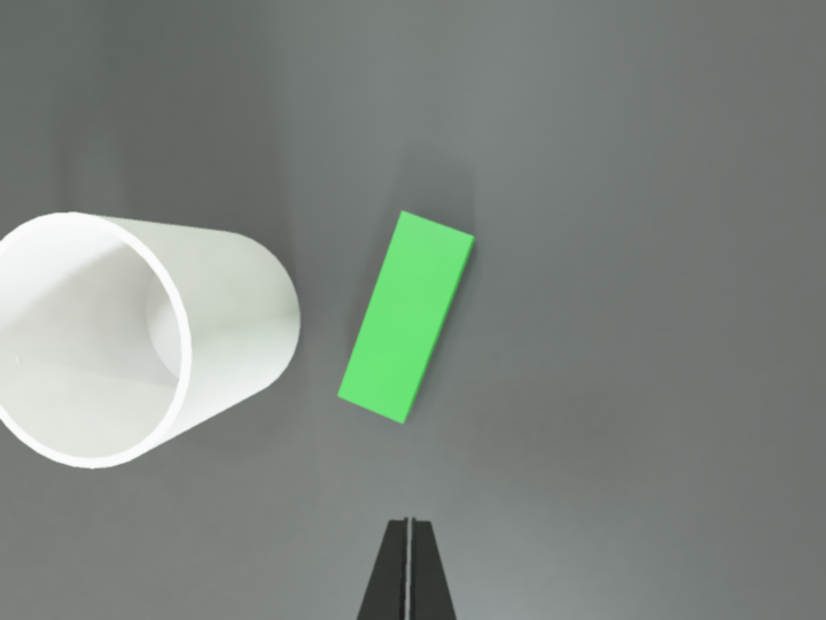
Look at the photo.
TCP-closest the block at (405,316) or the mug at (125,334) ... the block
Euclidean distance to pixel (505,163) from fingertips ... 6 inches
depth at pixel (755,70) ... 7 inches
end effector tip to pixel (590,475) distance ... 4 inches
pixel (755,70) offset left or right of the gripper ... right by 5 inches
